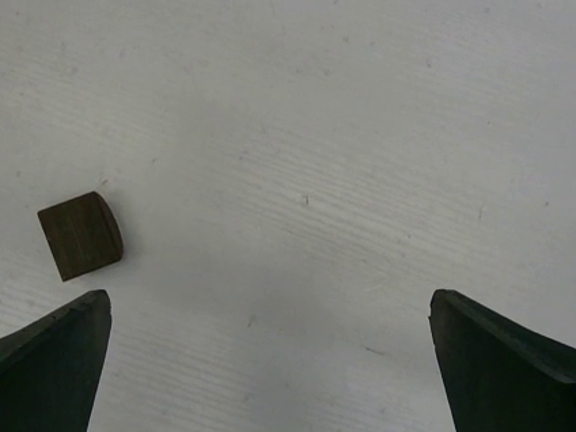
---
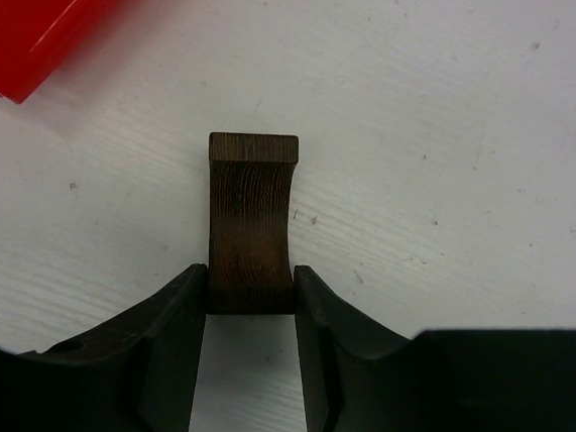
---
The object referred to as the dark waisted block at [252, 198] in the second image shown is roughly 6 cm long.
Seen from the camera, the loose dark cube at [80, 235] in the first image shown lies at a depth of 25 cm.
